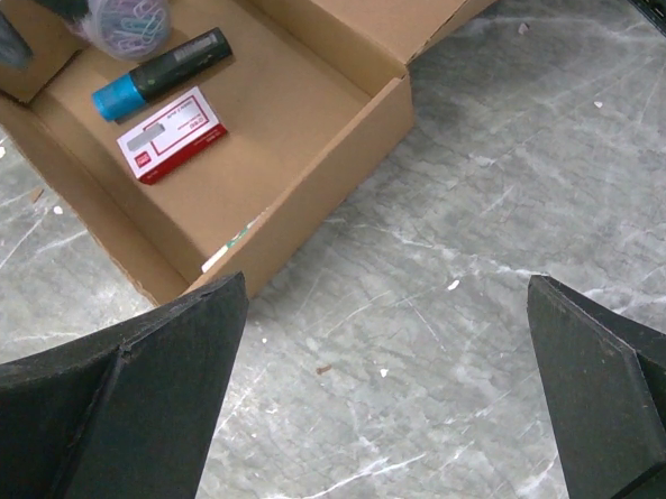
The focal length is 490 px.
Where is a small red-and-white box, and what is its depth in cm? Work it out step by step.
Position in the image: (183, 128)
Opposite edges: (129, 165), (210, 109)
Span in pixels = sqrt((210 - 129)**2 + (165 - 109)**2) = 98 px
Actual span ~ 6.8 cm
Depth = focal length * actual span / span in pixels = 490 * 6.8 / 98 = 34.0 cm
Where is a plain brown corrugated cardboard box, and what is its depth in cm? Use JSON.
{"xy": [328, 22], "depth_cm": 30.6}
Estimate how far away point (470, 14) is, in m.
0.296
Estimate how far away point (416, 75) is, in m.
0.343
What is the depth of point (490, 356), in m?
0.290
